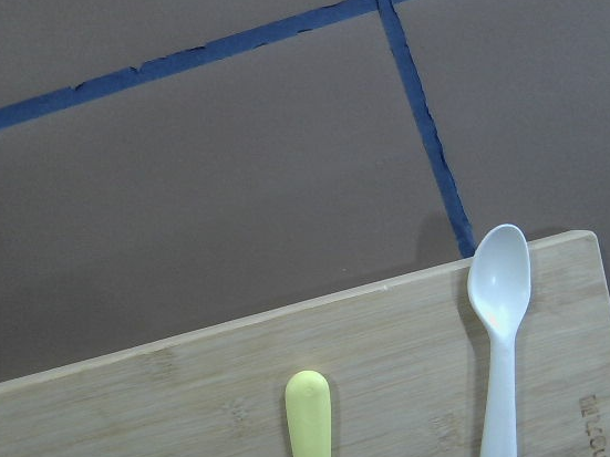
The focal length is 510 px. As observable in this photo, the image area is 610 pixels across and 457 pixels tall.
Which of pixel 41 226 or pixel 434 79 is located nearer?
pixel 41 226

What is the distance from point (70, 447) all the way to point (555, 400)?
24.6 centimetres

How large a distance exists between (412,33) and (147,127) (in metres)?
0.149

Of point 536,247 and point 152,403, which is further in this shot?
point 536,247

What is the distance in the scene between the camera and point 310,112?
273 millimetres

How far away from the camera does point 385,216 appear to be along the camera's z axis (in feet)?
0.913

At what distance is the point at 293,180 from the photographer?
0.891ft

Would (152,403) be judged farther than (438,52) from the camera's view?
No

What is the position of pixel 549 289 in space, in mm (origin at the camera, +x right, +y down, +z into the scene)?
(128, 32, 274)

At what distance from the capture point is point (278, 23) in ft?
0.889

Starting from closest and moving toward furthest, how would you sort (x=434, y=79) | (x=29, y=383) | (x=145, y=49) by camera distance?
(x=29, y=383) < (x=145, y=49) < (x=434, y=79)

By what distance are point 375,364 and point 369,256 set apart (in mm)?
57

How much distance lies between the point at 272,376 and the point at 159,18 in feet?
0.621

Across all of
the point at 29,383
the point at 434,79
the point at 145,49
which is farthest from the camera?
the point at 434,79

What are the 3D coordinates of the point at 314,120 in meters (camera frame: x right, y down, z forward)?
(0.005, -0.057, 0.274)

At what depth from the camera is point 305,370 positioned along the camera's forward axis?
0.254m

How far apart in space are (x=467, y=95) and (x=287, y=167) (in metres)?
0.107

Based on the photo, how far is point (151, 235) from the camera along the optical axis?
0.852ft

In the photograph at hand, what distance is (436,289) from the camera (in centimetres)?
26.5

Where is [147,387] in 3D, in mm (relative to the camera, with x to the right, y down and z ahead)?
(-76, 77, 243)

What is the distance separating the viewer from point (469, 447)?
10.46 inches

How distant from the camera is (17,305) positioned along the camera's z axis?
249 mm

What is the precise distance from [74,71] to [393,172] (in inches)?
6.73
